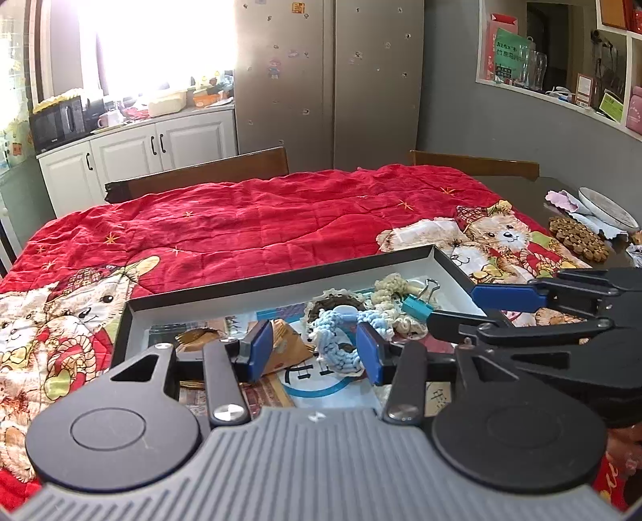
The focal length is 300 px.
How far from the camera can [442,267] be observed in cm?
29.5

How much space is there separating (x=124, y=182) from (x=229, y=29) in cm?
88.3

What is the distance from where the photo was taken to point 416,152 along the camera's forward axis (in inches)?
26.61

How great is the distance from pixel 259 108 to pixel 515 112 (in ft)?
3.477

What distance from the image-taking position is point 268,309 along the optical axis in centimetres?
27.2

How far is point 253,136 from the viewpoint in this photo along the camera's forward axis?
124.0cm

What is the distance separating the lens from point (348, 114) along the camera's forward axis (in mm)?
1279

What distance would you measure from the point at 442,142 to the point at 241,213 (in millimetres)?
1266

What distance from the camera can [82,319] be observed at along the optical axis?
0.254 m

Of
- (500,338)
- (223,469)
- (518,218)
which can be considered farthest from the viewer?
(518,218)

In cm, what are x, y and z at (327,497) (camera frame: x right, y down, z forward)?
(0.2, 4.0, 3.7)

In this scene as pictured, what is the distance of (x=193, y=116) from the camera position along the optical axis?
1.413 meters

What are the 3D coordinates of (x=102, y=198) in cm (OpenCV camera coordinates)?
(-133.4, -35.1, 147.4)

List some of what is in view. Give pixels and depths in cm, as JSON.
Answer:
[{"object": "black tray", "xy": [281, 279], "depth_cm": 27.0}, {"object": "red quilt", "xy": [241, 225], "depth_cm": 40.9}]

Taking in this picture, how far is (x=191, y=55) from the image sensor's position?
1529mm

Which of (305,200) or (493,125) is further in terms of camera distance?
(493,125)

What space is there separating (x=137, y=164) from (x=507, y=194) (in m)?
1.757

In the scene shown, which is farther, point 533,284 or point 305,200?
point 305,200
